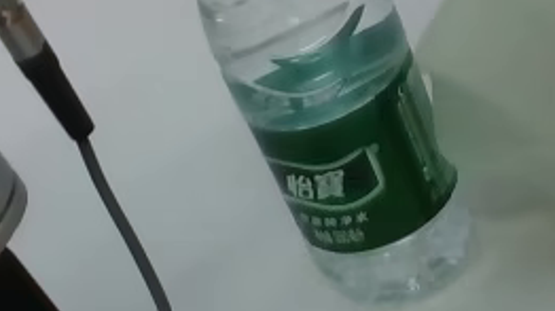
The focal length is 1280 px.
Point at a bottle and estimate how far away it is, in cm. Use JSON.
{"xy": [306, 37], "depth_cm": 38.4}
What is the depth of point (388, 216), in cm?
42.3
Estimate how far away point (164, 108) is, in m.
0.623
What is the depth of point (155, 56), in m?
0.669
